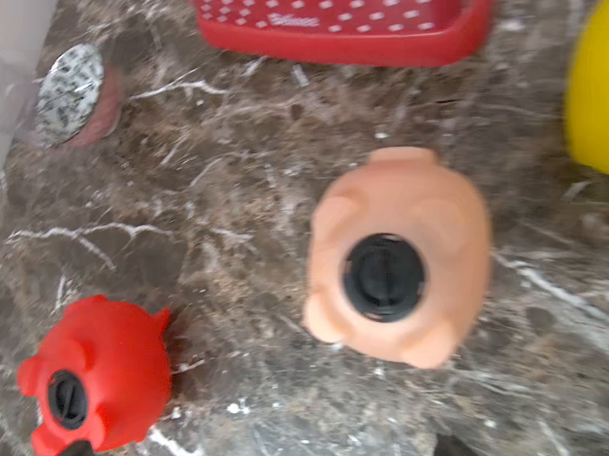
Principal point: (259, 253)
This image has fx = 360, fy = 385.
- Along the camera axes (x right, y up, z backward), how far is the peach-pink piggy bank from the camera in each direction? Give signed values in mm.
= 71, -5, -190
